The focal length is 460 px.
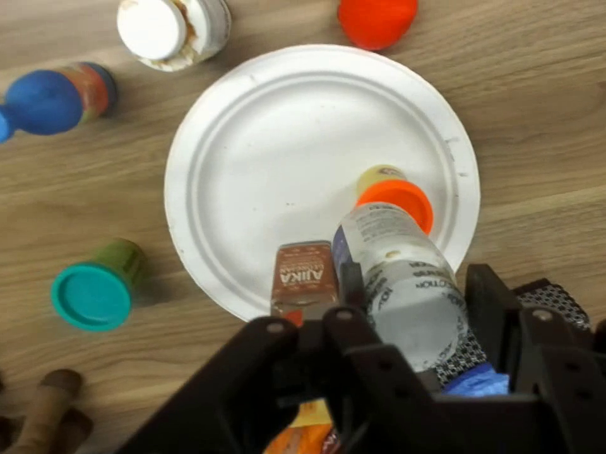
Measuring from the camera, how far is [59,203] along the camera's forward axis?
348mm

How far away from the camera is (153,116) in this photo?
320mm

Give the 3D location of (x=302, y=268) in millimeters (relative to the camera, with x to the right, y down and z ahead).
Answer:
(0, 28, 316)

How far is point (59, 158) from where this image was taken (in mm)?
334

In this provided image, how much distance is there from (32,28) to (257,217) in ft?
0.605

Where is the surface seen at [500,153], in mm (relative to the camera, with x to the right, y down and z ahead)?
(141, -53, 324)

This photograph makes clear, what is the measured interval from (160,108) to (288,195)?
0.343 ft

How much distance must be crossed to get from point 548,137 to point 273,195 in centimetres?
20.1

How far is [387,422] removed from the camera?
0.079 m

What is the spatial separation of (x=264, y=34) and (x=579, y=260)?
29.6 cm

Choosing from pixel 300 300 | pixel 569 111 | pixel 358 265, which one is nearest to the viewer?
pixel 358 265

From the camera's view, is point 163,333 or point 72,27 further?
point 163,333

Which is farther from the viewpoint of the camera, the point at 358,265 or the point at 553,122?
the point at 553,122

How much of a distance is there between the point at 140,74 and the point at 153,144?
0.152 feet

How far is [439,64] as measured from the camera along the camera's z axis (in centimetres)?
30.0

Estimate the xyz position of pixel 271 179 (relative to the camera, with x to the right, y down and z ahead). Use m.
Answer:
(-0.022, -0.034, 0.335)

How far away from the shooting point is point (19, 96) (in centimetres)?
23.5

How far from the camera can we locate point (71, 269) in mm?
308

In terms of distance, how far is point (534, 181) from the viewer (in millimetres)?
332

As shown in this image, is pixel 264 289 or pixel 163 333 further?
pixel 163 333

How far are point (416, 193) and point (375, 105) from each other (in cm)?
7.1

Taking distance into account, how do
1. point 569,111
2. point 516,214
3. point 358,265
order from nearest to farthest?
point 358,265, point 569,111, point 516,214

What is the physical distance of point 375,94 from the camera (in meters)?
0.299
